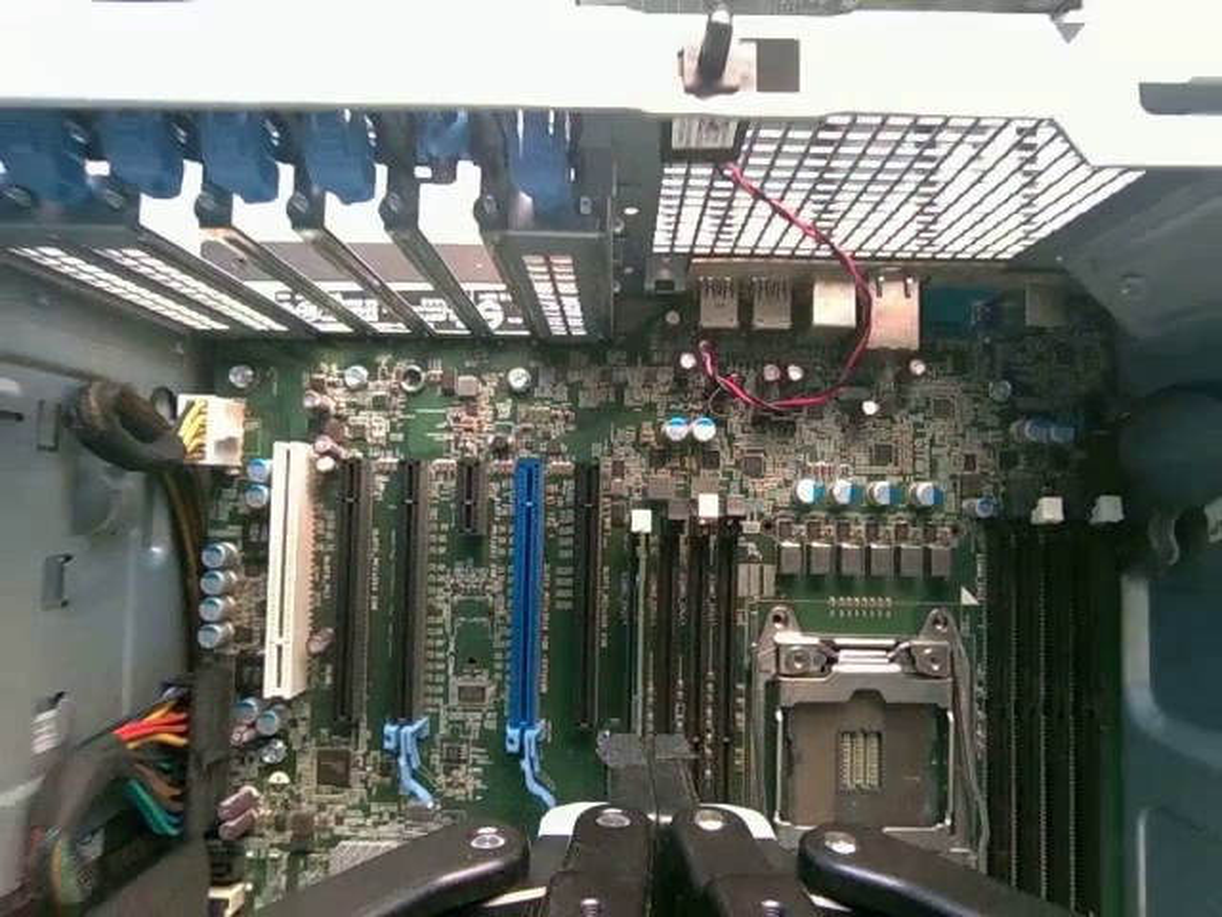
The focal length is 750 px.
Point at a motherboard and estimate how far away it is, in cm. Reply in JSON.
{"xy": [516, 554], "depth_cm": 25.6}
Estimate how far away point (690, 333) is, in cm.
26.8
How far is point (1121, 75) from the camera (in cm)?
13.5
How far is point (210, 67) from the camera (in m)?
0.121
